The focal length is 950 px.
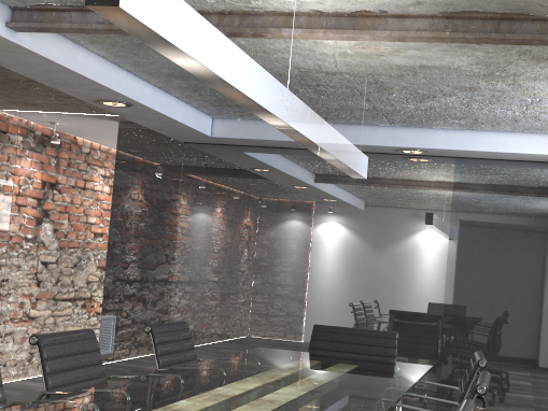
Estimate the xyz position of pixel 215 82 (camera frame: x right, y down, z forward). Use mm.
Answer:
(-157, -333, 2597)

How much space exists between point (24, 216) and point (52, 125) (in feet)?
2.24

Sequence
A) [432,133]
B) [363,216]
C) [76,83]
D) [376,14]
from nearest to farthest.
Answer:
[376,14] < [76,83] < [432,133] < [363,216]

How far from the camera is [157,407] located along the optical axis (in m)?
2.75

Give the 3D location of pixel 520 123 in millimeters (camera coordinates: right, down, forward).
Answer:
(1529, -510, 5922)

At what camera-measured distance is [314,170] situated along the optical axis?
7.02 meters

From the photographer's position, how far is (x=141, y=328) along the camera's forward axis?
726 cm

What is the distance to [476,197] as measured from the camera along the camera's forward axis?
6.69 m

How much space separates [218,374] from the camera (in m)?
3.64

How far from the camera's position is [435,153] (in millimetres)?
6646

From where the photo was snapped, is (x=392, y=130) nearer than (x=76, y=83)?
No

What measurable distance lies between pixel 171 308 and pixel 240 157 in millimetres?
1252

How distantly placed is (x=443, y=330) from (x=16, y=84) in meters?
3.30

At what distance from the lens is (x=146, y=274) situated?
7.28 m

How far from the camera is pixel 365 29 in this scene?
374 centimetres

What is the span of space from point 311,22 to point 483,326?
11.4 ft

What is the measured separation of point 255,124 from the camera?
674 cm

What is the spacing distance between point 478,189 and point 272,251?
5.10ft

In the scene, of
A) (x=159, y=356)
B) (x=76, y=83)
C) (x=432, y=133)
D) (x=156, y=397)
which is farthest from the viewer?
(x=432, y=133)

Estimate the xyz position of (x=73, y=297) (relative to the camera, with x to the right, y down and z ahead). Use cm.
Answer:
(-144, 66, 688)

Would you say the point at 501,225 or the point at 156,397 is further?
the point at 501,225

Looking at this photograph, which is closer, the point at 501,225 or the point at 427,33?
the point at 427,33

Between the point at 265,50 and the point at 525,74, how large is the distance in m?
1.24
